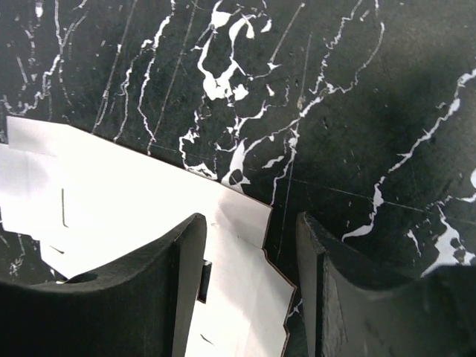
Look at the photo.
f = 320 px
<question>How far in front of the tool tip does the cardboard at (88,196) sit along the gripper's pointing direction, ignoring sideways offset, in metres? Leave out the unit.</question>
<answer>0.050</answer>
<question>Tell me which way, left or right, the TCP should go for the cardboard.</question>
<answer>left</answer>
